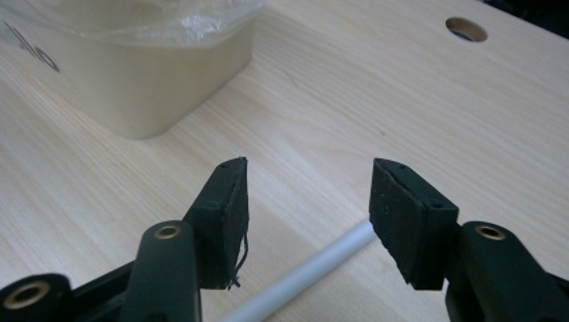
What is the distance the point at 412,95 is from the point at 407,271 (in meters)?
0.221

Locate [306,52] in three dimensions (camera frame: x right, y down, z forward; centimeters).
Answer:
(2.2, -10.2, 27.7)

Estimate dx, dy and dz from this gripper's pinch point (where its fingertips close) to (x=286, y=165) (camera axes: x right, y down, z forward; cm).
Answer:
(-0.7, -0.3, 9.3)

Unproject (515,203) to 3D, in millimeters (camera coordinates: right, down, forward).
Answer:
(169, 31, 211)

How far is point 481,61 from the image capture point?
0.306 metres

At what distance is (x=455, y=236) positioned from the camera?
70 mm

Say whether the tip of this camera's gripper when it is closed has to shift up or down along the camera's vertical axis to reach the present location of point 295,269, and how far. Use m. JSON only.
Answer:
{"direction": "down", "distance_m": 0.055}

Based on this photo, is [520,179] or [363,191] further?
[520,179]

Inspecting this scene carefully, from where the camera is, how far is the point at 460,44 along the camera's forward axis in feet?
1.046

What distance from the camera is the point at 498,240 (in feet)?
0.209

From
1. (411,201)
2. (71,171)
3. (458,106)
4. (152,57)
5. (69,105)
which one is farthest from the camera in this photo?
(458,106)

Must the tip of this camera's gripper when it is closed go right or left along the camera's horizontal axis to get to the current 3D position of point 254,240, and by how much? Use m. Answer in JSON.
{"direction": "left", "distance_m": 0.026}

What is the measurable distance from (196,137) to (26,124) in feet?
0.378

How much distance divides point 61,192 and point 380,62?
0.278 m

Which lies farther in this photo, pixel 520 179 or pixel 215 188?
pixel 520 179

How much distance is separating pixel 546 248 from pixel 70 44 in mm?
305

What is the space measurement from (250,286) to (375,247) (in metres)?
0.079

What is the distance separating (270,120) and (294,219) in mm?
82

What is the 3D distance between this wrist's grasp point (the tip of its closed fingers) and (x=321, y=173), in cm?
9.4

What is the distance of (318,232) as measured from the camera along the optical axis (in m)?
0.181

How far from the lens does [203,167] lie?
19.7 cm

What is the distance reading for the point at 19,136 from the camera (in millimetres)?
193

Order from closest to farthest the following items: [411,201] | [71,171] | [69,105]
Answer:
[411,201]
[71,171]
[69,105]

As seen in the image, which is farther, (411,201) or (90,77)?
(90,77)

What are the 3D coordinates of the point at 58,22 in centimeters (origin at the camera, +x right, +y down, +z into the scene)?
(-9.6, -5.9, 12.4)

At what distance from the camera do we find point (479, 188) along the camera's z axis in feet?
0.704

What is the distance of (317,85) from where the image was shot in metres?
0.254
